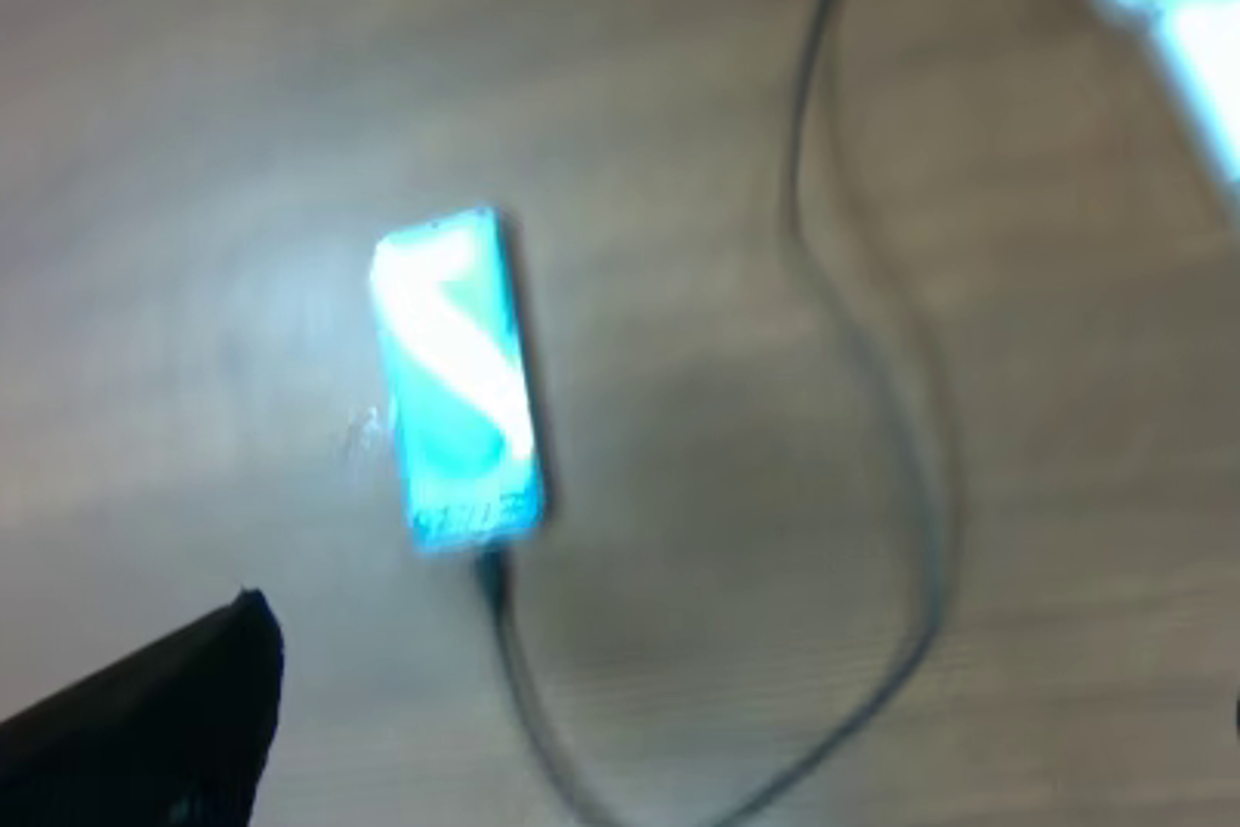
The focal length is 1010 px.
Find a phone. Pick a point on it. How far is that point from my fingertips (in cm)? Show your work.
Where the fingertips would meet: at (759, 658), depth: about 9.5 cm
Phone: at (439, 279), depth: about 47.4 cm
Ahead = object depth - fingertip depth = 47.4 - 9.5 = 37.9 cm
Right of the fingertips: about -15.2 cm
Down from the fingertips: about -4.0 cm
Distance = sqrt(ahead^2 + right^2 + down^2) = sqrt(37.9^2 + (-15.2)^2 + (-4.0)^2) = 41.0 cm
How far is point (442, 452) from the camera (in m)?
0.465
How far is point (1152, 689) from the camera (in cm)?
38.1
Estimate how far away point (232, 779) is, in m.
0.087
